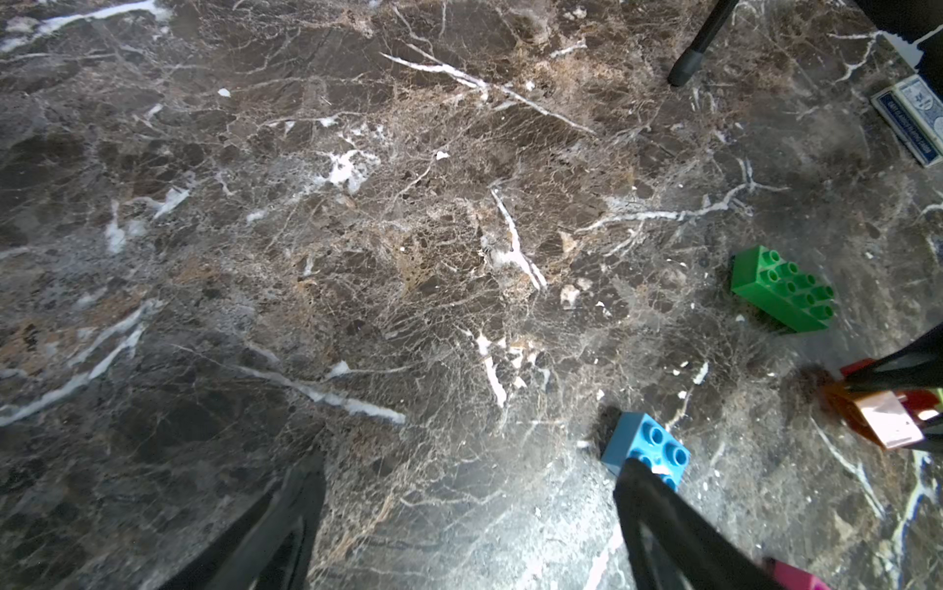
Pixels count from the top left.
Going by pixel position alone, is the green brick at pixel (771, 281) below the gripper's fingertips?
no

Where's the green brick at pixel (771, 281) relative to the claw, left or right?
right

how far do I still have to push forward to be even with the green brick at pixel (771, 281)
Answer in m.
0.143

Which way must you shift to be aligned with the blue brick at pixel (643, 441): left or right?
right

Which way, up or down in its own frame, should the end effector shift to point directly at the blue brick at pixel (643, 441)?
down

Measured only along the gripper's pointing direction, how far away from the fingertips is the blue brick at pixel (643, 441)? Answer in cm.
6.1

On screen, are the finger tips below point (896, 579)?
no

